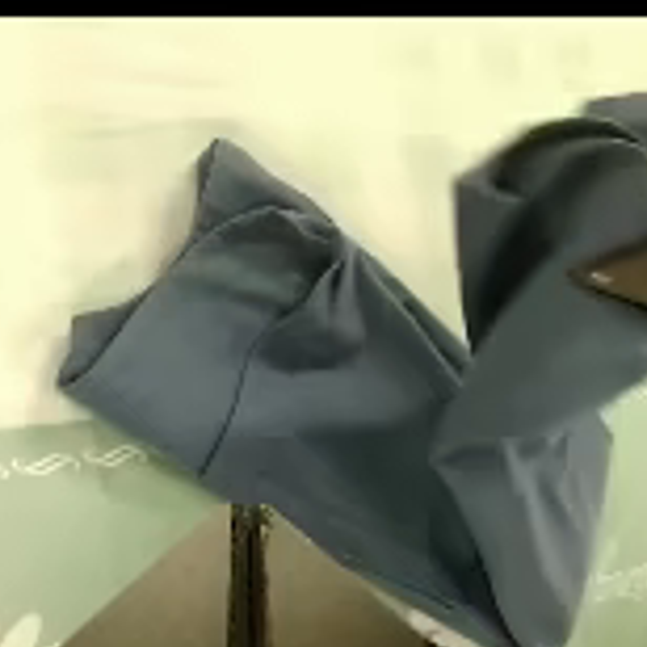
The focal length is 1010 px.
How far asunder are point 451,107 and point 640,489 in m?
0.280

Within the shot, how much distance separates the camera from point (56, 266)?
0.467 meters

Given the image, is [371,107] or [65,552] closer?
[65,552]

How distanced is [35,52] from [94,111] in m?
0.038

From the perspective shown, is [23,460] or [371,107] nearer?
[23,460]

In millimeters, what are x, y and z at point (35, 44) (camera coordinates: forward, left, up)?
(484, 138, 134)

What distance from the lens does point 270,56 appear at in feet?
1.862

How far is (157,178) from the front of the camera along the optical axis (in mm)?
509

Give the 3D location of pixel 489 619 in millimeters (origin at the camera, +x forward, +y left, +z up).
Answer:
(543, -90, -160)

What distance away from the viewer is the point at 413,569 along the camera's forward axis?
53.1 cm

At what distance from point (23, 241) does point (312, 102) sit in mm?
198

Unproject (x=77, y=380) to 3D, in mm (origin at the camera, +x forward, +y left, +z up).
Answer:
(461, 114, -26)

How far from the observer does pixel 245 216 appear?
0.517 m

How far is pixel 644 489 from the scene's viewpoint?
681 mm

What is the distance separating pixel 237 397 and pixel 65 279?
10.1 centimetres

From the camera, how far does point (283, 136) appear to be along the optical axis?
0.561m

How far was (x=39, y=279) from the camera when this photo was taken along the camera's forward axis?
1.511ft

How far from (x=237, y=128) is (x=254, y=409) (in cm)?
15.4

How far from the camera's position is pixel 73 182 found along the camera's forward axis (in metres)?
0.481

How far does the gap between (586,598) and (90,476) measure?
1.090 feet
